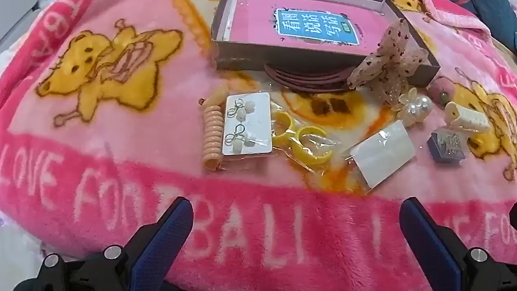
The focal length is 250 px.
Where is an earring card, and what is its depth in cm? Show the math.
Position in the image: (248, 113)
Edges: (224, 125), (271, 123)
Size in pixels = sqrt((271 - 224)^2 + (125 - 123)^2) = 47 px
True size: about 4.0 cm
Depth = focal length * true size / size in pixels = 250 * 4.0 / 47 = 21.3 cm
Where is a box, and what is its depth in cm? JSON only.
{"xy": [295, 25], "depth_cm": 35.2}
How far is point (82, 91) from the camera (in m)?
0.219
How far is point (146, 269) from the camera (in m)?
0.064
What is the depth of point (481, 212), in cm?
21.3
